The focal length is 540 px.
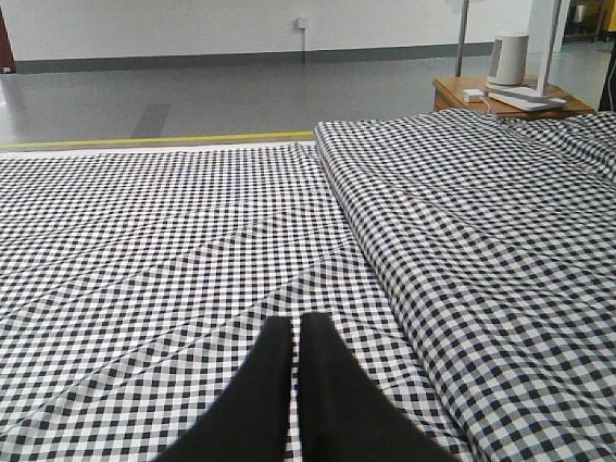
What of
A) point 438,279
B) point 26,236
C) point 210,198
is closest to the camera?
point 438,279

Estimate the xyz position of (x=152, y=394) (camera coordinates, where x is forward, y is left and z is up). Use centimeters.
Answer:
(69.9, 20.1, -21.1)

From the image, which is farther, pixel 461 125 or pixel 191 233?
pixel 461 125

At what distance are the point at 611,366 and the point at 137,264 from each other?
2.448 ft

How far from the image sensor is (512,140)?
1223 mm

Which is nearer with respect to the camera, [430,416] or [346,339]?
[430,416]

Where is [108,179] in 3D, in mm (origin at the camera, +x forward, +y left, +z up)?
(1322, 497, 127)

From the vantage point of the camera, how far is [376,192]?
104.3cm

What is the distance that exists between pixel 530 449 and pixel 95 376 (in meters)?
0.53

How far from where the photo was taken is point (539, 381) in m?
0.59

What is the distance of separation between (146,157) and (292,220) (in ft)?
1.86

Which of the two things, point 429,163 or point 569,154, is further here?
point 569,154

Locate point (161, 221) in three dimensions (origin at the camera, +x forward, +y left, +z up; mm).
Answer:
(1119, 308, 20)

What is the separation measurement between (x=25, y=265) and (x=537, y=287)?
0.86m

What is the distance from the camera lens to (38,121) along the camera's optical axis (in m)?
3.51

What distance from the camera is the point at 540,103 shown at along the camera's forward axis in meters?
1.73

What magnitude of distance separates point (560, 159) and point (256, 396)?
1.19 metres

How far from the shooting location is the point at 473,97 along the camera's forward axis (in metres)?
1.82

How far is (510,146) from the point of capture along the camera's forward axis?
1.20 metres

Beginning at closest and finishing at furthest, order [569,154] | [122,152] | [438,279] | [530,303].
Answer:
[530,303] < [438,279] < [569,154] < [122,152]

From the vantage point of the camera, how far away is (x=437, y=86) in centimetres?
207.9

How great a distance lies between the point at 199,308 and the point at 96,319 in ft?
0.52

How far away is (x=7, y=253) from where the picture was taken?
3.337 feet
